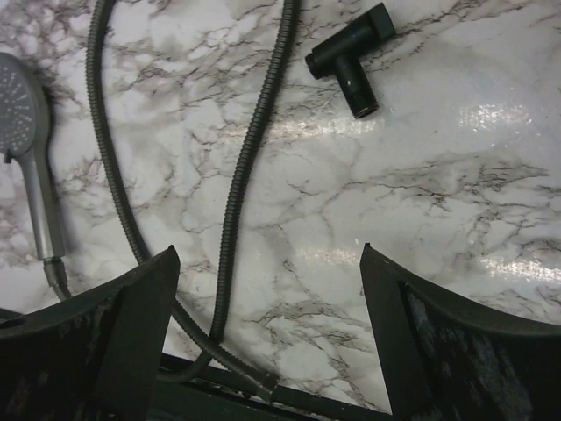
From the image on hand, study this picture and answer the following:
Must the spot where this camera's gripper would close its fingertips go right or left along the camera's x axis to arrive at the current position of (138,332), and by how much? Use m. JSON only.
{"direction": "left", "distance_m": 0.039}

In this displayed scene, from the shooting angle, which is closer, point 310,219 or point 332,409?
point 310,219

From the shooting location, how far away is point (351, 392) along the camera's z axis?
1.002ft

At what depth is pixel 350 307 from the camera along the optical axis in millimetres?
294

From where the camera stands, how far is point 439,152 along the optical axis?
0.812 ft

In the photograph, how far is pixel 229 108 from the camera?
0.312m

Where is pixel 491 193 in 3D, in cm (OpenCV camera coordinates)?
(14.6, -1.3, 23.9)

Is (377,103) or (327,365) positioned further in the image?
(327,365)

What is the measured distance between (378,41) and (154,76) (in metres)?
0.220

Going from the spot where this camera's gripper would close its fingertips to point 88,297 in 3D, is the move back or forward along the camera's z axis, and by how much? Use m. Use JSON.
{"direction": "back", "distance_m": 0.055}

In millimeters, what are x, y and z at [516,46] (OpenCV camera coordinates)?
(151, -107, 220)

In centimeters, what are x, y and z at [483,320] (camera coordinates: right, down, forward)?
(4.2, 2.3, 7.2)

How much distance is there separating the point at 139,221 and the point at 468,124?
0.327 metres

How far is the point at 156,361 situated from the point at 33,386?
0.064m

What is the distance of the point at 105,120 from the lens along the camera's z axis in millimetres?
373

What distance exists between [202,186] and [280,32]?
15.5cm

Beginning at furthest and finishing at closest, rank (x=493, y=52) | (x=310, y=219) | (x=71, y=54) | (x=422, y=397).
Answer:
(x=71, y=54) → (x=310, y=219) → (x=493, y=52) → (x=422, y=397)

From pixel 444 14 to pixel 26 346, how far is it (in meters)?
0.282

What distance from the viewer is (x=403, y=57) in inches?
9.75

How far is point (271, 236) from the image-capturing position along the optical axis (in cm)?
31.4

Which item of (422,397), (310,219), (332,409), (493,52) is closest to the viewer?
(422,397)

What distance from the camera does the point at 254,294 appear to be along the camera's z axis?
0.331 metres

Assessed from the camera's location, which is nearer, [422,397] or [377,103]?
[422,397]

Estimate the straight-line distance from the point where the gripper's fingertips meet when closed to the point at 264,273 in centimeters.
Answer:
17.9

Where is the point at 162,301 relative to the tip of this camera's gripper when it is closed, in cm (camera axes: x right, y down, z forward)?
(-3.9, 1.4, -2.1)

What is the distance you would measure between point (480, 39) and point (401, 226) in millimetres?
139

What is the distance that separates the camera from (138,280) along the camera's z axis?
109mm
